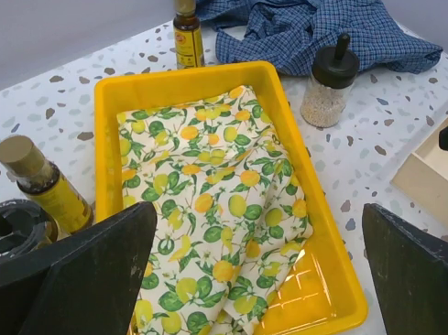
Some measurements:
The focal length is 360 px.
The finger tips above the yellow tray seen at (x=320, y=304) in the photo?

Yes.

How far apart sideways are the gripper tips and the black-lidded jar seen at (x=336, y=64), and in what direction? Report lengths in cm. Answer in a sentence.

The lateral move that lines the hand up with the black-lidded jar seen at (x=336, y=64) is 8.7cm right.

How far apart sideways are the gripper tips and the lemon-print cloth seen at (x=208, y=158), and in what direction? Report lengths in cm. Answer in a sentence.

The lateral move that lines the hand up with the lemon-print cloth seen at (x=208, y=158) is 7.9cm left.

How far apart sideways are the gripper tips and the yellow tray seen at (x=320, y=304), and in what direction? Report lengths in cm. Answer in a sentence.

The lateral move that lines the hand up with the yellow tray seen at (x=320, y=304) is 5.6cm right.

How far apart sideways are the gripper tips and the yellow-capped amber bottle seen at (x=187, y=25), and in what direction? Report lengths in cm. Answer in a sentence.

The lateral move that lines the hand up with the yellow-capped amber bottle seen at (x=187, y=25) is 11.2cm left.

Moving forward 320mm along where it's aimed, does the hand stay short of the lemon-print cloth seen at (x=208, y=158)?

no

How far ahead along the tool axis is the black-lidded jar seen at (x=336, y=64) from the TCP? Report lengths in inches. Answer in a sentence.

The gripper's remaining advance to be level with the black-lidded jar seen at (x=336, y=64) is 12.5in.

